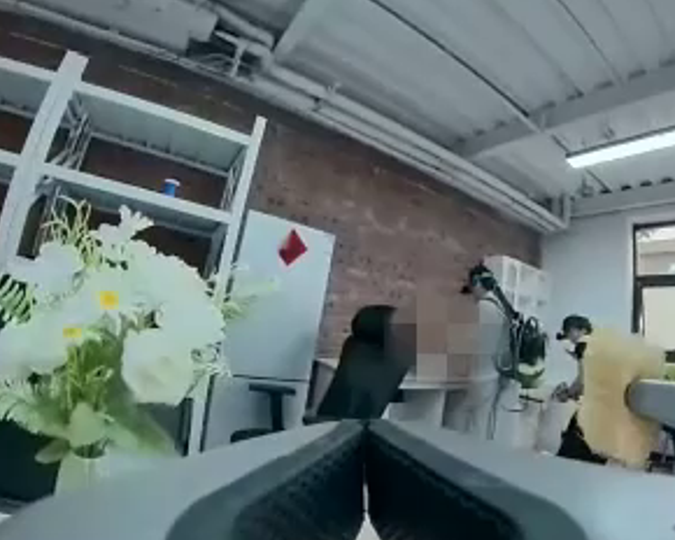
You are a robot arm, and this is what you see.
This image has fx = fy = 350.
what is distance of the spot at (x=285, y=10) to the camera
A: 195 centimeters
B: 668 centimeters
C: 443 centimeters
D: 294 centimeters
A
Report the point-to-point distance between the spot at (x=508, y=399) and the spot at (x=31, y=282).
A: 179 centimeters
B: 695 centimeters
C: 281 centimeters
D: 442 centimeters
C
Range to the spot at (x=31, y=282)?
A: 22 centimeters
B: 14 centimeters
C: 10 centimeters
B
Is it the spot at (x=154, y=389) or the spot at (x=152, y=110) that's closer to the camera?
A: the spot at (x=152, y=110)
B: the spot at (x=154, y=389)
B
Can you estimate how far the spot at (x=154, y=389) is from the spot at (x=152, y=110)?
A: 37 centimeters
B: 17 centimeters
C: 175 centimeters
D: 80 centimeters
C
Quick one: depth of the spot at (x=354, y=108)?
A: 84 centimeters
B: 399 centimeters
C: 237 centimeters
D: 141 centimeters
C
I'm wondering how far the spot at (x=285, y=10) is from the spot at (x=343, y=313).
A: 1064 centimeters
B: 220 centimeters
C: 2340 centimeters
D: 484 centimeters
B
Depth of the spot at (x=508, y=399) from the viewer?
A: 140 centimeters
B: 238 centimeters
B
